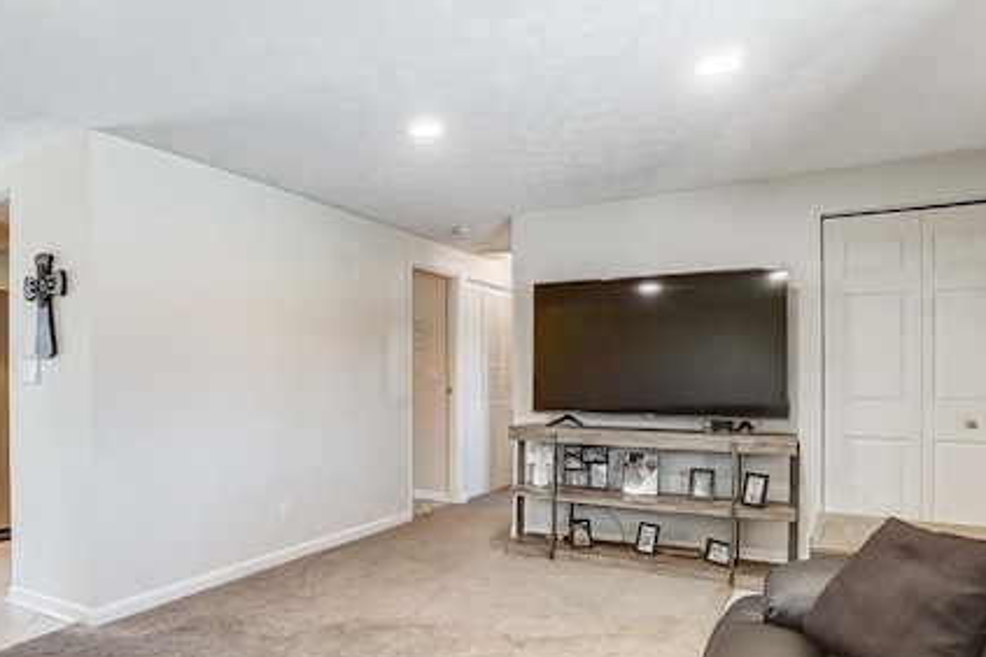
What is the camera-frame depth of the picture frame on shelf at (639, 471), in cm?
440.2
